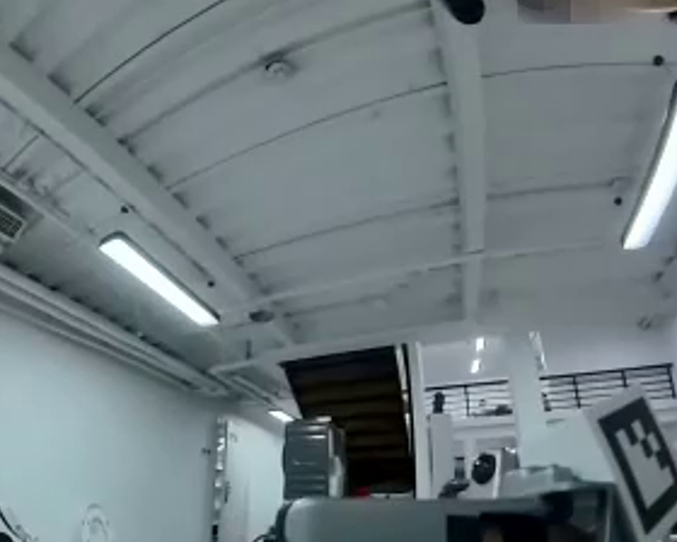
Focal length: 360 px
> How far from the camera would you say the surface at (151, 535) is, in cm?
Depth: 278 cm.
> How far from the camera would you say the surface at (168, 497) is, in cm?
Depth: 326 cm.
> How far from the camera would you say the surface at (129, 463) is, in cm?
Depth: 288 cm.
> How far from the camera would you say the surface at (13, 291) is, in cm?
Depth: 203 cm.
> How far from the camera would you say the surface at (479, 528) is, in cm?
Depth: 12 cm.
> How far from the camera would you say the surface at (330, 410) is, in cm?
Depth: 435 cm.
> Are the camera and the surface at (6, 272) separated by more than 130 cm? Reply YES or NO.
YES.
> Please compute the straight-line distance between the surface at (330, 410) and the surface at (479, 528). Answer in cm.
roughly 453 cm
